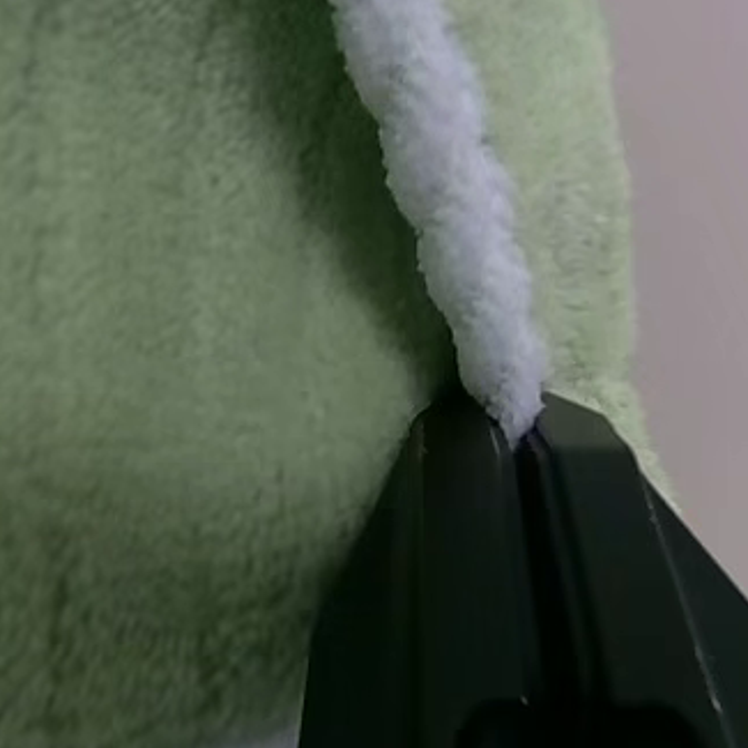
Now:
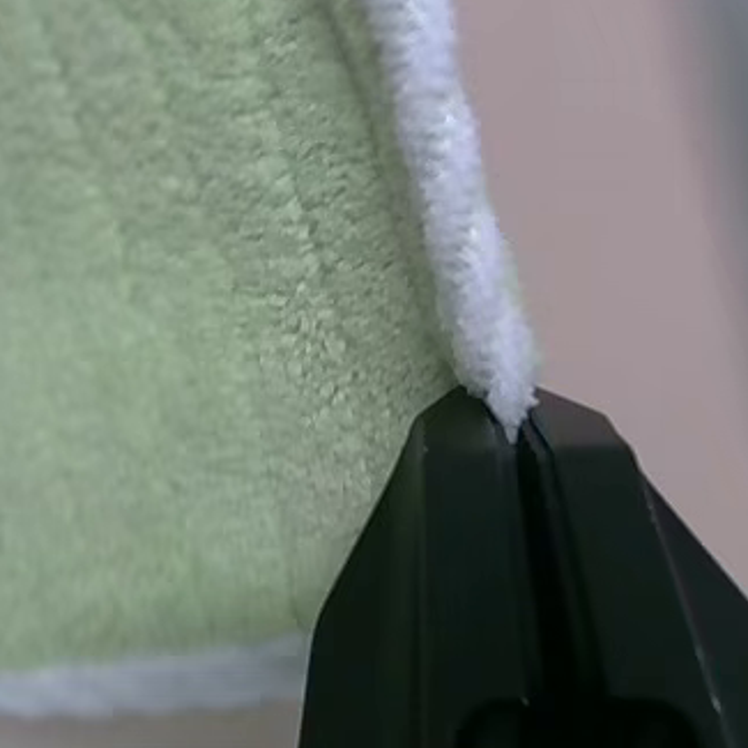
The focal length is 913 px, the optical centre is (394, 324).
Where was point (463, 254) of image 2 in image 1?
moved
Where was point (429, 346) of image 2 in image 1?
moved
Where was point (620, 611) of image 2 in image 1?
on the gripper
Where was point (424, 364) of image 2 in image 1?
moved
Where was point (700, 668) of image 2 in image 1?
on the gripper
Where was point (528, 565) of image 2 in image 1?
on the gripper
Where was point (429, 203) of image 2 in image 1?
moved
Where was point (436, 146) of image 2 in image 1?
moved
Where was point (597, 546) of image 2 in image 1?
on the gripper
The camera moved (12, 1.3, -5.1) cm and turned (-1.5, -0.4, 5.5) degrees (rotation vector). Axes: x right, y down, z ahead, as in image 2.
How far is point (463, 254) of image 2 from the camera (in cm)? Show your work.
Same point in image 1: it moved, so can't triangulate
Depth by eye ≈ 8.2 cm
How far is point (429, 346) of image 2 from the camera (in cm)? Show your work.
Same point in image 1: it moved, so can't triangulate
Depth by eye ≈ 9.0 cm
